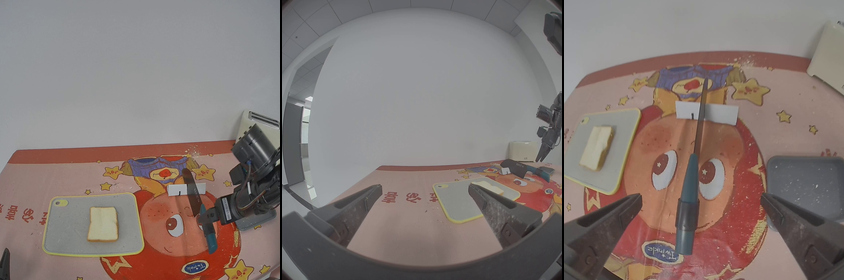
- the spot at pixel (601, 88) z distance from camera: 0.376 meters.
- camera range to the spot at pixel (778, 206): 0.075 meters.
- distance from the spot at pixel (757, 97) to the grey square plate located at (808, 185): 0.193 meters.
